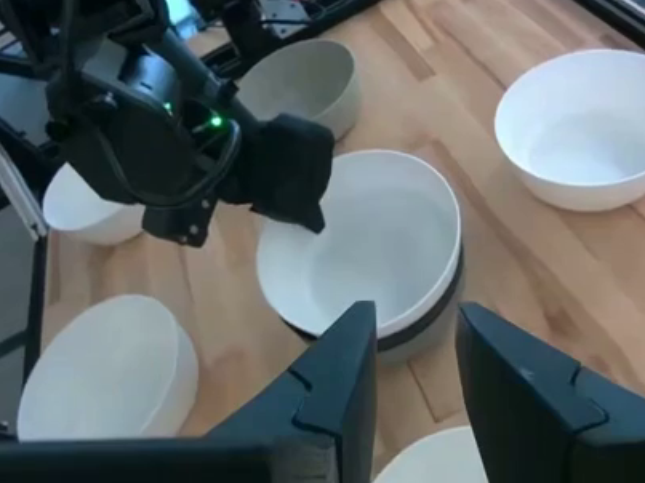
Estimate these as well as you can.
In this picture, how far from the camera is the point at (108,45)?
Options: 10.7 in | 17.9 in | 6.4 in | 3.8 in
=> 10.7 in
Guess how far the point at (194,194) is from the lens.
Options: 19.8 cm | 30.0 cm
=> 30.0 cm
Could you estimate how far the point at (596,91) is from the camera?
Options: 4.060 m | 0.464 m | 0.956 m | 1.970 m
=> 0.464 m
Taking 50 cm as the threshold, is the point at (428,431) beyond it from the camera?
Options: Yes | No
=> No
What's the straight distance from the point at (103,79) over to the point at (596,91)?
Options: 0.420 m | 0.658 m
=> 0.420 m
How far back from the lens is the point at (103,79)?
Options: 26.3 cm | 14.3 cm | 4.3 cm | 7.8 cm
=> 26.3 cm
